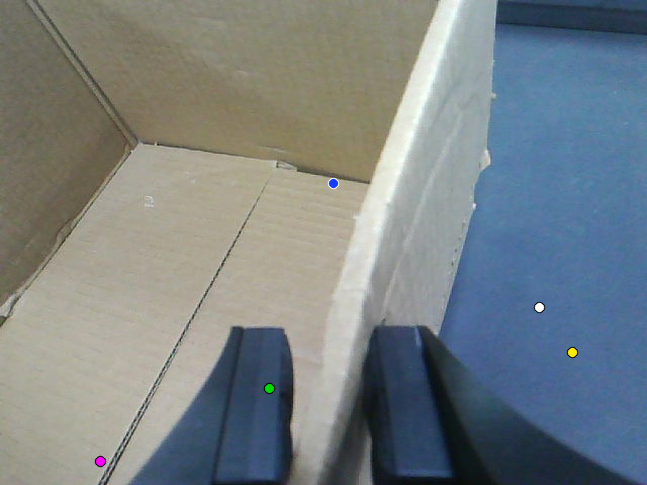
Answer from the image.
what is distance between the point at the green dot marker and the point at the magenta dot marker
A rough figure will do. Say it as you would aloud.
Twenty-four centimetres.
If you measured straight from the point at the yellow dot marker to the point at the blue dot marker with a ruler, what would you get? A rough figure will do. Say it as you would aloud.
Thirty-one centimetres.
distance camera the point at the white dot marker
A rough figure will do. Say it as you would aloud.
Fifty-two centimetres.
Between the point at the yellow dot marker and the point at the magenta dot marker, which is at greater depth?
The point at the yellow dot marker.
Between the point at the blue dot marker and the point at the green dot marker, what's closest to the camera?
The point at the green dot marker.
